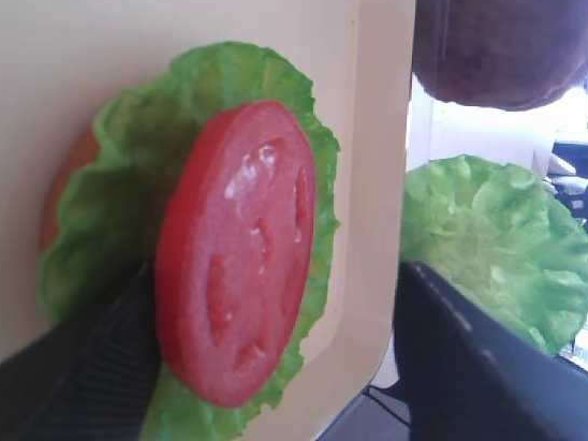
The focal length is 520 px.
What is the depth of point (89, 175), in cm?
11.7
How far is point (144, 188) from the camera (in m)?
0.129
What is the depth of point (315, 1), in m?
0.213
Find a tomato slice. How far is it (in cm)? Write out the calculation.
Location: (234, 252)
Edge pixels: (203, 399), (266, 100)
Size in the image = √((266 − 203)² + (399 − 100)²) = 306 px
Physical size ≈ 6.7 cm
Distance = focal length × physical size / size in the image = 520 × 6.7 / 306 = 11.4 cm
